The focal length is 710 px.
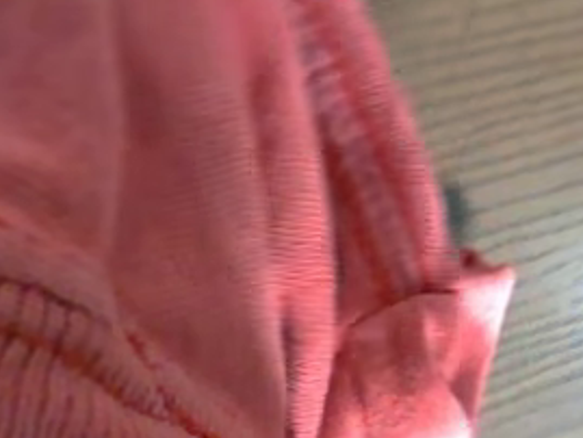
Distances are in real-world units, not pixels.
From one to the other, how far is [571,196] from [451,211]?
0.114 feet

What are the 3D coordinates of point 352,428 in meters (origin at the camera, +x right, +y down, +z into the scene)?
(0.011, 0.039, 0.131)

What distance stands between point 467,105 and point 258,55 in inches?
1.81

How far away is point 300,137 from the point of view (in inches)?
5.11

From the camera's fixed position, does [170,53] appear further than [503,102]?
No

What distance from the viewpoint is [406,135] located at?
14.0 cm

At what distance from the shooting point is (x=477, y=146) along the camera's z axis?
14.9 cm

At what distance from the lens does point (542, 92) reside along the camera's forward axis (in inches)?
6.03

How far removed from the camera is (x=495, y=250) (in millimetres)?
160

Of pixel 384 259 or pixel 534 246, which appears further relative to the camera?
pixel 534 246

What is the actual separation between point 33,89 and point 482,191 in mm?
97

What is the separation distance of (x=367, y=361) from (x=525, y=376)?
0.063 m

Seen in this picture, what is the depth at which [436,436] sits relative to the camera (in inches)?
5.37

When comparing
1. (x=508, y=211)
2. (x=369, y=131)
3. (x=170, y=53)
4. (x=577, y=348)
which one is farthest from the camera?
(x=577, y=348)

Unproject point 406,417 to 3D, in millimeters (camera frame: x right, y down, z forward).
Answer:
(22, 38, 134)

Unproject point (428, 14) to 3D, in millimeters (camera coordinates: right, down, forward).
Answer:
(25, -38, 135)

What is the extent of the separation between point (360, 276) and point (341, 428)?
0.030 meters

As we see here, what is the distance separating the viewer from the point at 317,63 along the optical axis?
0.131m

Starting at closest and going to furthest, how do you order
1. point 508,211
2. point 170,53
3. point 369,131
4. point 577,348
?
point 170,53, point 369,131, point 508,211, point 577,348

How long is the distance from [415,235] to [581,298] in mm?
62

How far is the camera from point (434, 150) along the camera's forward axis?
144 millimetres

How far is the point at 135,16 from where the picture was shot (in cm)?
10.7

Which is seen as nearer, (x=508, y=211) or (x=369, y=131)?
(x=369, y=131)
